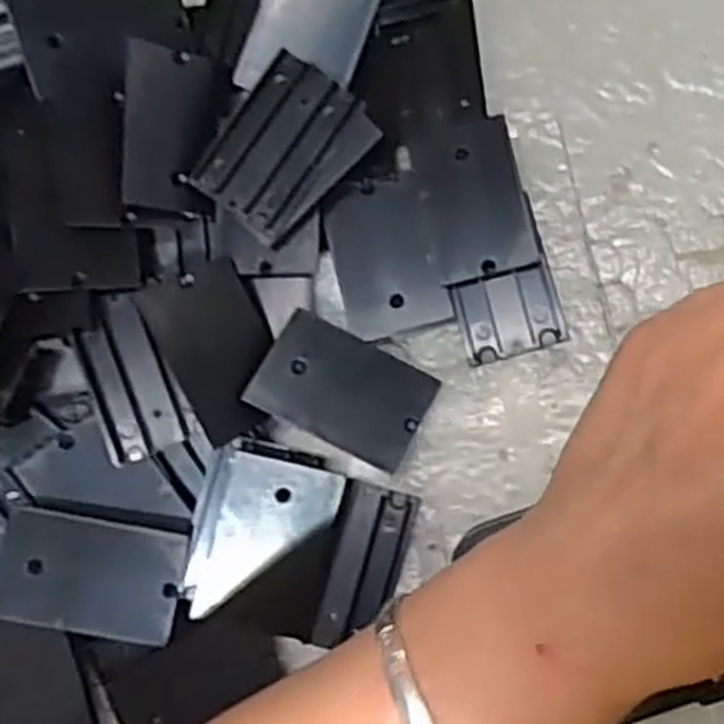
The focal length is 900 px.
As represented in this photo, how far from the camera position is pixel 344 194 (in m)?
0.323

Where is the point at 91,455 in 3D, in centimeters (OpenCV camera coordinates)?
(-8.5, 3.0, 32.0)

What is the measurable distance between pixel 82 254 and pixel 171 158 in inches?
1.67

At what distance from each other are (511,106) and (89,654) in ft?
0.773

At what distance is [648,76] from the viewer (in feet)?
1.009

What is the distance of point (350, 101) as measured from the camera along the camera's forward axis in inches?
11.93

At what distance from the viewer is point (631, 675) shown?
0.189 metres

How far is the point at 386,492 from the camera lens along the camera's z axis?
1.025 ft

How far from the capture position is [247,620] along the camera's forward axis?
0.312m

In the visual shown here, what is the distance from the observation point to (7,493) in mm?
323

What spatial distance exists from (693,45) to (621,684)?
8.97 inches

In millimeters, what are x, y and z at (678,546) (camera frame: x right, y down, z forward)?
(66, 38, 178)

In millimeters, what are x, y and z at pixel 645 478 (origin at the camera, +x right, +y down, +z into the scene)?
(61, 25, 186)

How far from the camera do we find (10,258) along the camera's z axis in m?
0.311

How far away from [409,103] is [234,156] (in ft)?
0.215

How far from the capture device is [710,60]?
30.4cm
